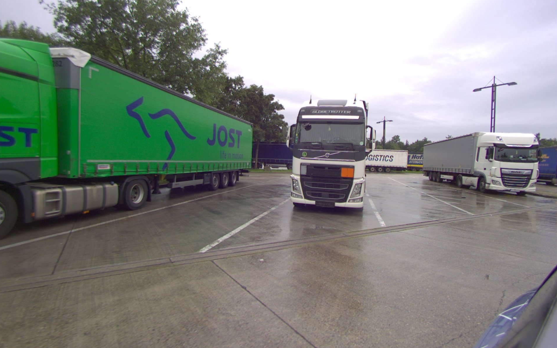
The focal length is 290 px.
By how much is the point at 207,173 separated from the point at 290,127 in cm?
543

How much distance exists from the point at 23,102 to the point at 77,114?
46.4 inches

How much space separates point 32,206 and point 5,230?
0.61m

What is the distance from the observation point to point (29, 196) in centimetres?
590

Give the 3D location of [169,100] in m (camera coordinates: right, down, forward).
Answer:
(-3.89, -2.50, 10.29)

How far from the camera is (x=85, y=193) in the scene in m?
7.13

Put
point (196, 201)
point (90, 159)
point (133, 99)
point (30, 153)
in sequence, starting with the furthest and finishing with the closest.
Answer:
point (196, 201) → point (133, 99) → point (90, 159) → point (30, 153)

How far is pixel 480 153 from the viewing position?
2039cm

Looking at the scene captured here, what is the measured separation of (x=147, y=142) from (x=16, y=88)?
386cm

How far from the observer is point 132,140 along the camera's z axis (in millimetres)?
8584

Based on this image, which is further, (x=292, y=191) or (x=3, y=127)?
(x=292, y=191)

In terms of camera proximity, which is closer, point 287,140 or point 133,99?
point 133,99

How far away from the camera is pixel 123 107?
813cm

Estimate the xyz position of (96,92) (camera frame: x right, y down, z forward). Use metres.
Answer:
(-4.56, -1.98, 7.21)

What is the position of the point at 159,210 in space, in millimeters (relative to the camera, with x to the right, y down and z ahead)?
(-3649, 1069, 8857)

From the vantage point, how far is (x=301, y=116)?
31.7ft

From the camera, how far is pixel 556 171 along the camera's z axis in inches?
1194

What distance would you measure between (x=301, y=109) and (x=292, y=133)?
0.85m

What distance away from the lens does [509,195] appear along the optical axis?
1751 cm

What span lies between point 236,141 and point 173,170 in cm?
658

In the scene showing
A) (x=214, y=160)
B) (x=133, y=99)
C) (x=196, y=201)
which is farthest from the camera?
(x=214, y=160)

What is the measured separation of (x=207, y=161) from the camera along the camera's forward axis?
44.4ft

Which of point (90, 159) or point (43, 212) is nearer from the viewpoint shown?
point (43, 212)
